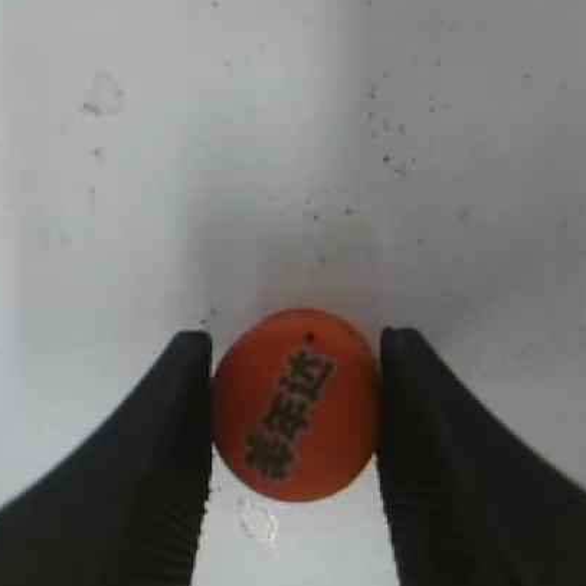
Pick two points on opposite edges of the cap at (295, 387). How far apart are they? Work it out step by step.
True span ≈ 3.0 cm
Endpoints: (295, 308), (295, 501)
Span in the image = 501 − 308 = 193 px
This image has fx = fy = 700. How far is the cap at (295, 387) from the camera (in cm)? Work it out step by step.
Depth = focal length × true span ÷ span in the image = 700 × 3.0 ÷ 193 = 10.9 cm
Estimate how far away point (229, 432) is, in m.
0.112
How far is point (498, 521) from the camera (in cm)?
6.8
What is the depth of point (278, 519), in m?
0.146
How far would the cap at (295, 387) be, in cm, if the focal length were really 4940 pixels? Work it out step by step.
Depth = focal length × true span ÷ span in the image = 4940 × 3.0 ÷ 193 = 76.8 cm
